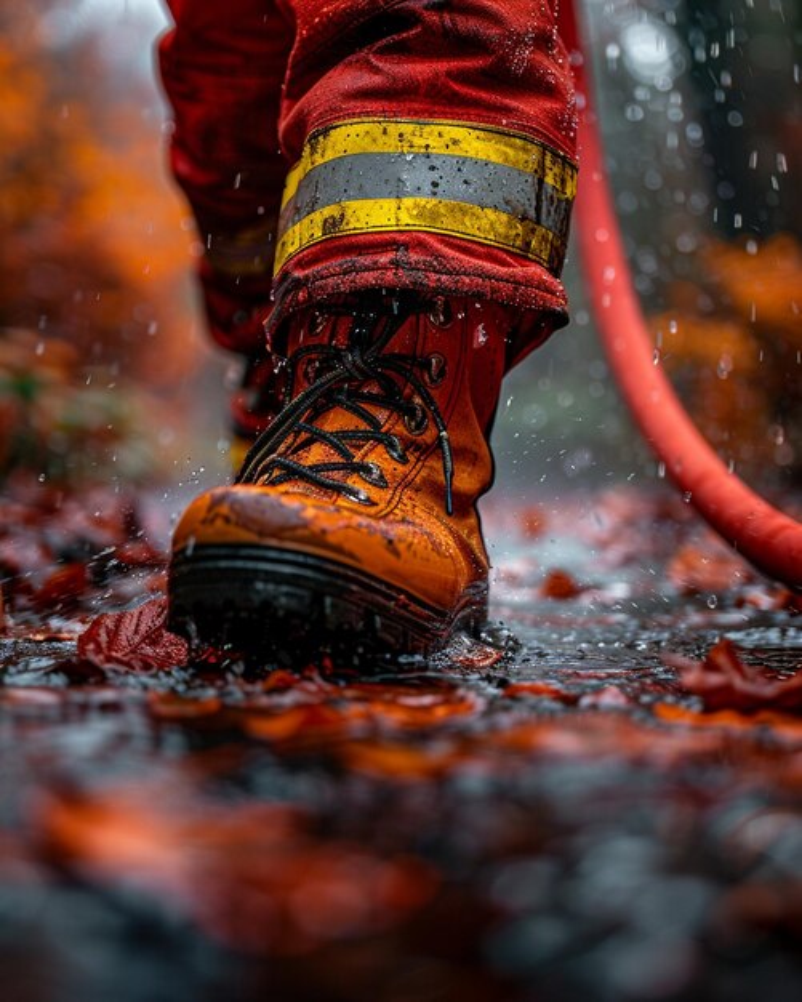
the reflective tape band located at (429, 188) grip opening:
2.6 inches
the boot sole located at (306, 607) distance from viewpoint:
32.3 inches
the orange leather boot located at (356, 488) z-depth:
35.4 inches
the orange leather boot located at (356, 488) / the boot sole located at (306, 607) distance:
4.2 inches
